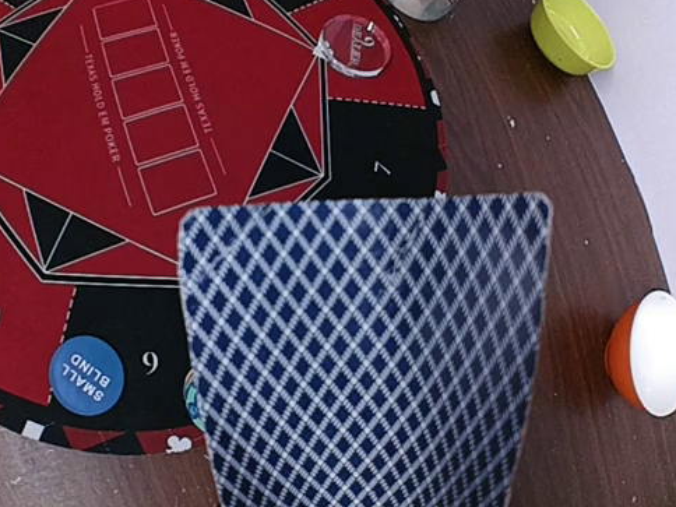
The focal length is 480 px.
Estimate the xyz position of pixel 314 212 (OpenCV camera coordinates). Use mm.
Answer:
(-3, -6, 66)

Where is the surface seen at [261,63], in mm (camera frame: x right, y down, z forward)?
(-58, -146, 342)

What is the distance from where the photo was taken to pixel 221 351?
6.5 cm

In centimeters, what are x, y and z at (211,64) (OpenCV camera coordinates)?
(-9.4, -14.1, 32.8)

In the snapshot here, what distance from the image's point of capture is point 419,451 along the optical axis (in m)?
0.068

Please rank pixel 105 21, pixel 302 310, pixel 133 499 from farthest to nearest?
pixel 105 21 > pixel 133 499 > pixel 302 310

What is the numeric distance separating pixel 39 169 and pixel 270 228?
0.283 metres

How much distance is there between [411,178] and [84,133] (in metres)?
0.244

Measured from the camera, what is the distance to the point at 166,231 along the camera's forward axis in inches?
11.48

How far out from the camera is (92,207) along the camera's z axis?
0.278 m

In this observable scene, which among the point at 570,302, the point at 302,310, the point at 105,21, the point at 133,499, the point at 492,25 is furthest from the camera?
the point at 492,25

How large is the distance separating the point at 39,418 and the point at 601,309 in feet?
1.565

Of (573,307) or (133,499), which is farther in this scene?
(573,307)

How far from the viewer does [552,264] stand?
40.3 cm

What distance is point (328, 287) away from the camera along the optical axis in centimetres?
6.7

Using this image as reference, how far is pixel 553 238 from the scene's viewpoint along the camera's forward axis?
411mm

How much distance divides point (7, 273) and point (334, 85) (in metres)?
0.274

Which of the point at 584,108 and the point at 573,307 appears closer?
the point at 573,307

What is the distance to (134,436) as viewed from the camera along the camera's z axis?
257 millimetres

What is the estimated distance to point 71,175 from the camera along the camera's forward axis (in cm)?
27.7

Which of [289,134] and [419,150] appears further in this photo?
[419,150]

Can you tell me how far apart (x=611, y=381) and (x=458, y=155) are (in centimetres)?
26.6
